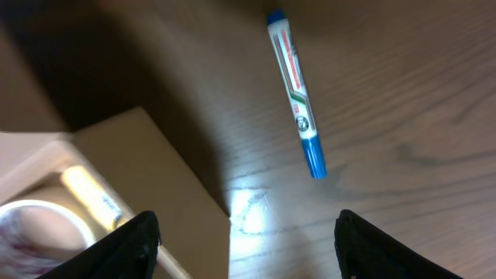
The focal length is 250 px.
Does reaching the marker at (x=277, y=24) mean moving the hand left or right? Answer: right
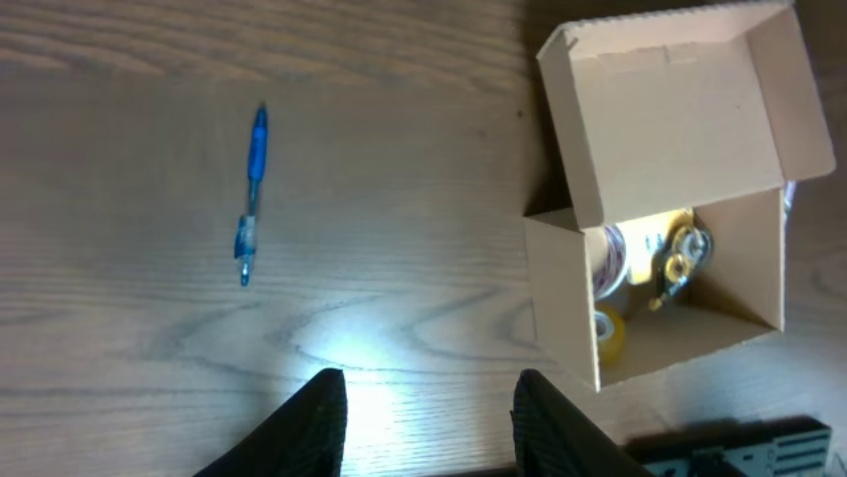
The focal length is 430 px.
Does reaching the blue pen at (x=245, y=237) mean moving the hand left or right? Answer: left
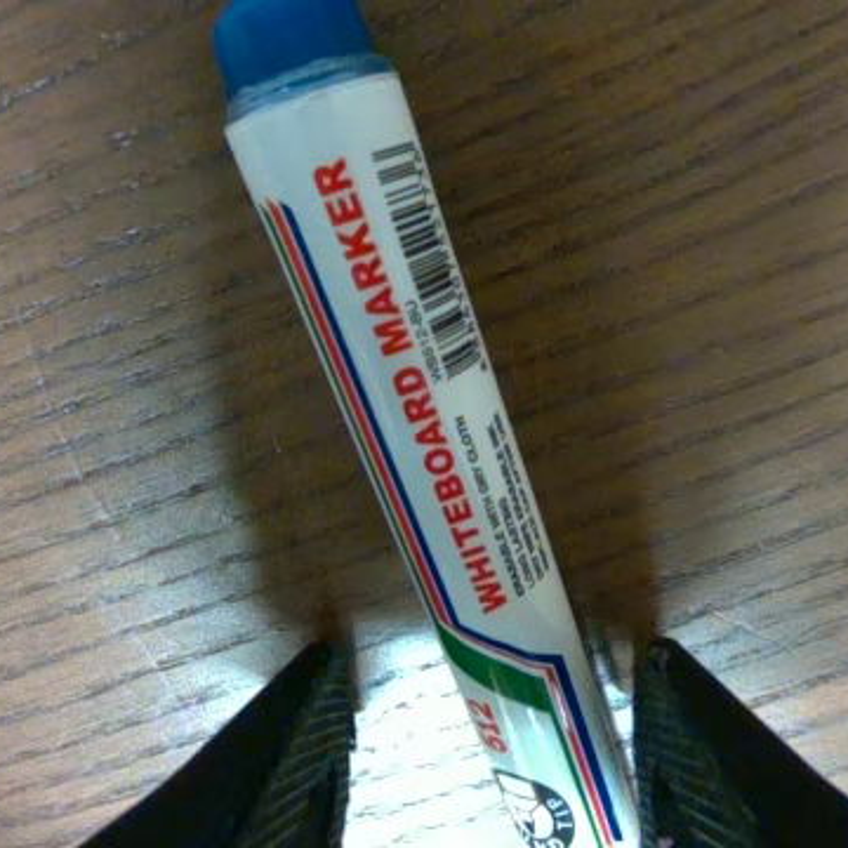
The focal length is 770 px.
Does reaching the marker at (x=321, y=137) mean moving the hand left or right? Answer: left
